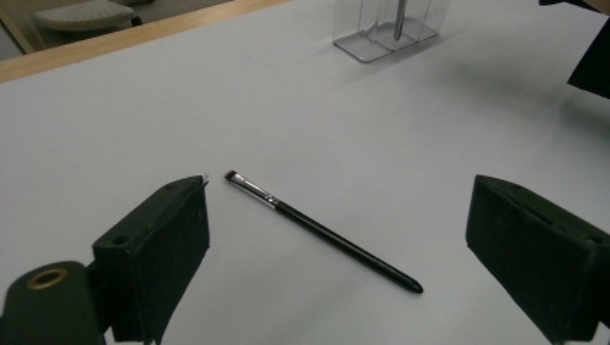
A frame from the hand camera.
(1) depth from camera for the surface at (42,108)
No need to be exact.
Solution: It's roughly 281 mm from the lens.
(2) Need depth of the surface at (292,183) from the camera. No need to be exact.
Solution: Looks like 229 mm.
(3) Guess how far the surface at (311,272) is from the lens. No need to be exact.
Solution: Roughly 186 mm from the viewpoint.
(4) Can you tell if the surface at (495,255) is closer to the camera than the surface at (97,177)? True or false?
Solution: true
